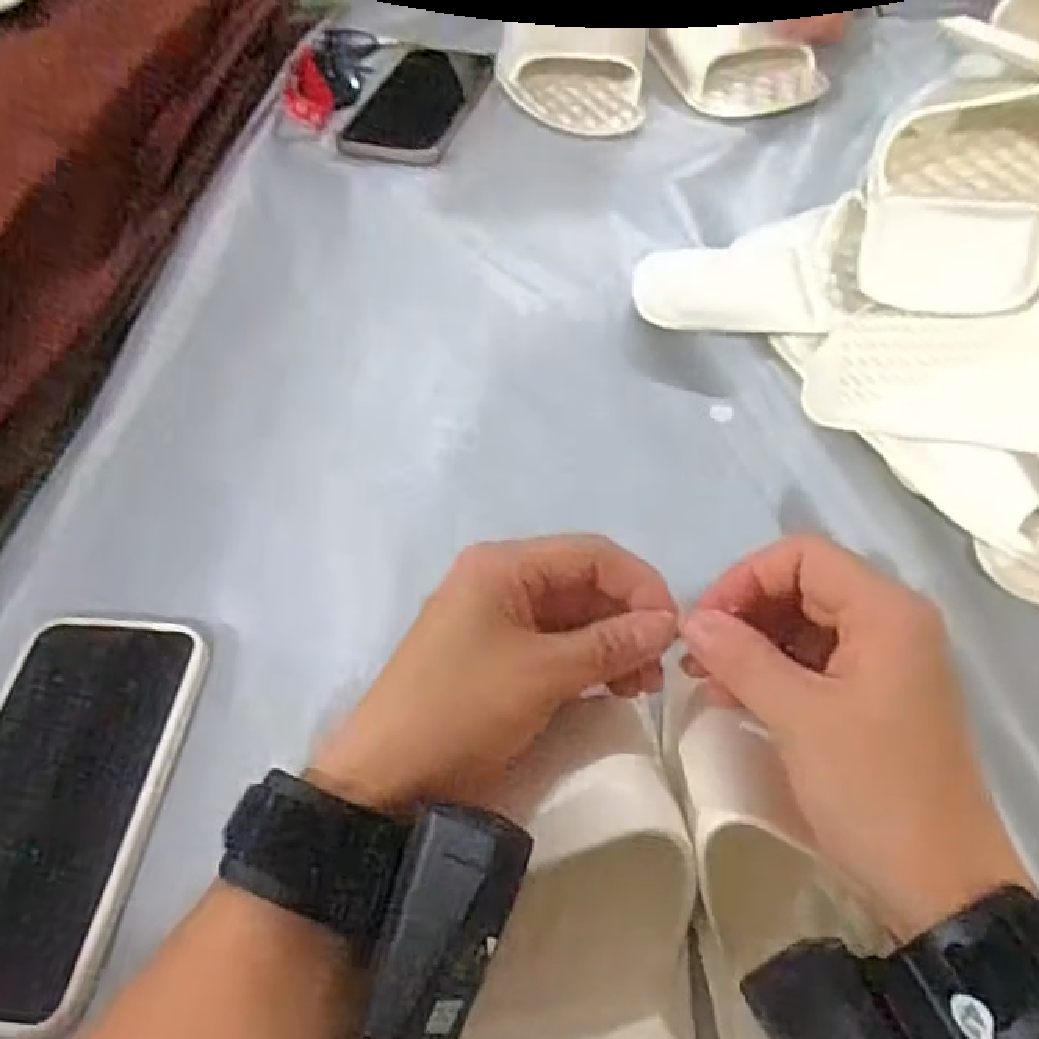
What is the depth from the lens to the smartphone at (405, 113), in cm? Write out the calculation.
Opposite edges: (339, 150), (492, 58)
Real span parallel to the image plane ≈ 13.6 cm
Apparent span = √((492 − 339)² + (150 − 58)²) = 179 px
Focal length ≈ 970 px
Distance from the camera = focal length × real span / apparent span = 970 × 13.6 / 179 = 73.7 cm
